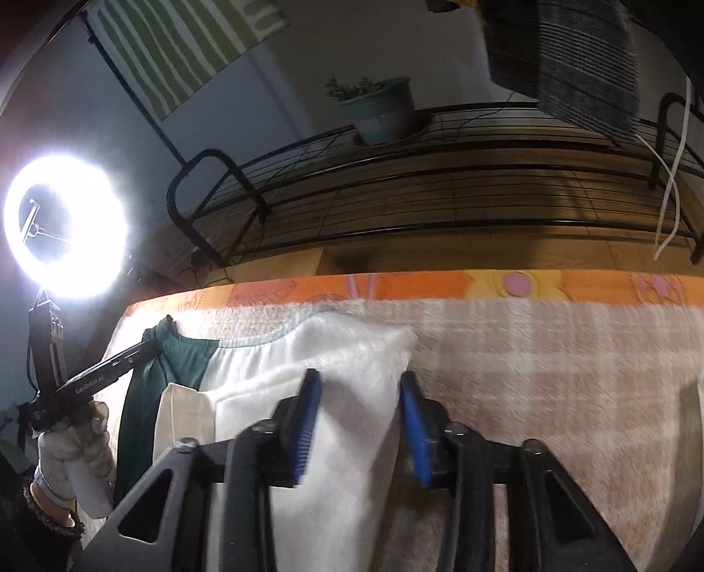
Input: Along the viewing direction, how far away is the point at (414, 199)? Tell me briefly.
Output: Maybe 0.670 meters.
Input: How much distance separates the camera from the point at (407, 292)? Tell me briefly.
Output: Approximately 0.150 meters.
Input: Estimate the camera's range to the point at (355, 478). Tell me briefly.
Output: The point at (355, 478) sits about 0.096 meters away.
